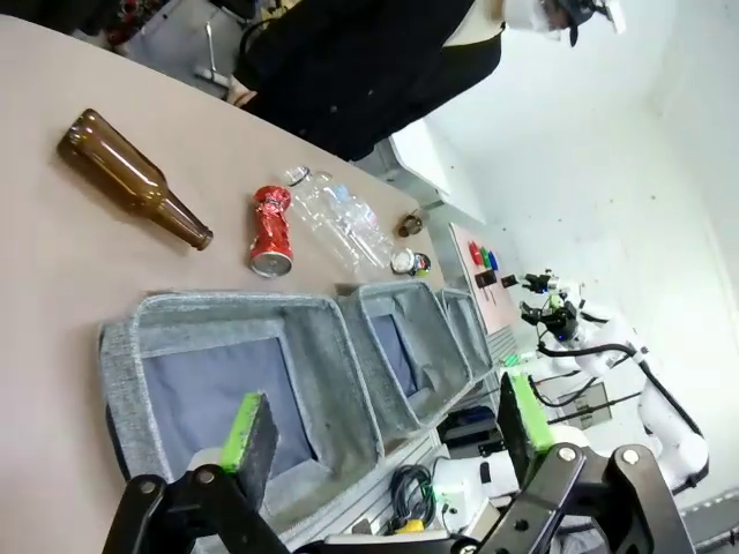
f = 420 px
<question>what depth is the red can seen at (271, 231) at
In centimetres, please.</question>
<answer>approx. 52 cm</answer>
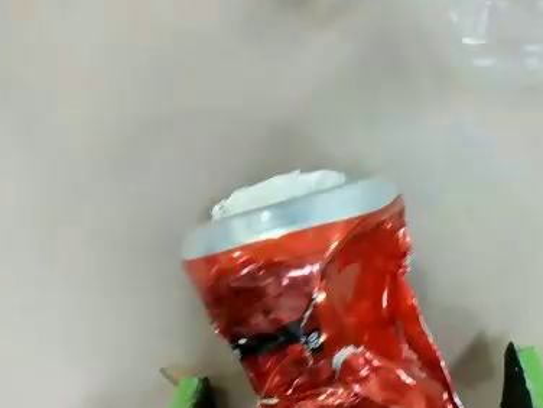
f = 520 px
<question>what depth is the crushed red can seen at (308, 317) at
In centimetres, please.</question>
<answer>approx. 11 cm</answer>
